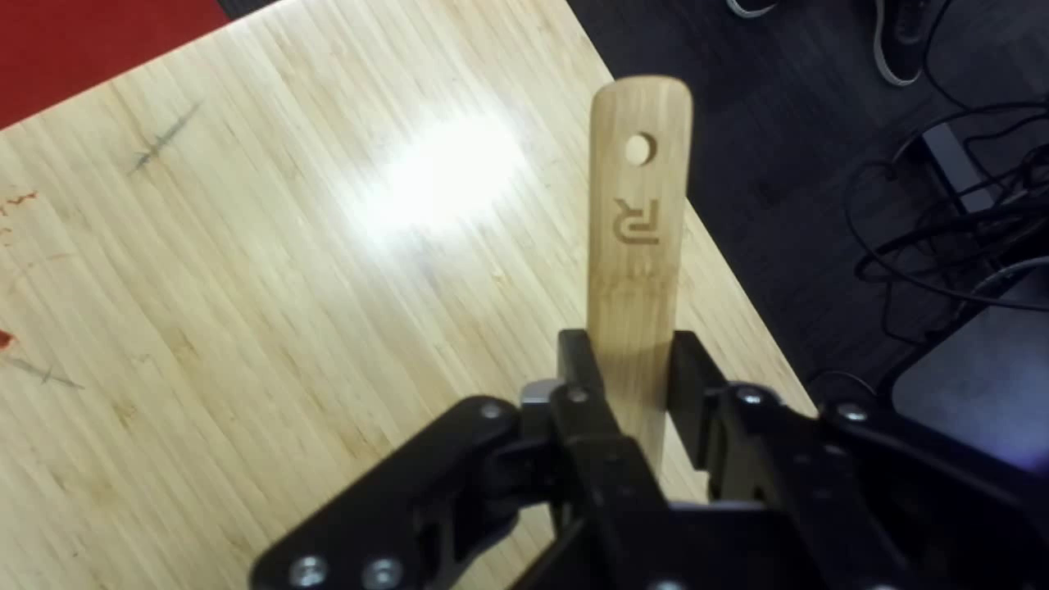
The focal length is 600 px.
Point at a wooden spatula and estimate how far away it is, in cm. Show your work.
Position in the image: (642, 105)
Edge pixels: (588, 268), (677, 273)
Apparent size = √((677 − 588)² + (273 − 268)²) = 89 px
Actual size ≈ 2.3 cm
Depth = focal length × actual size / apparent size = 600 × 2.3 / 89 = 15.5 cm
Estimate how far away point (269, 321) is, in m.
0.271
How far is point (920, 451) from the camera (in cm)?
10.7
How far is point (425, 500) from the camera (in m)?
0.095
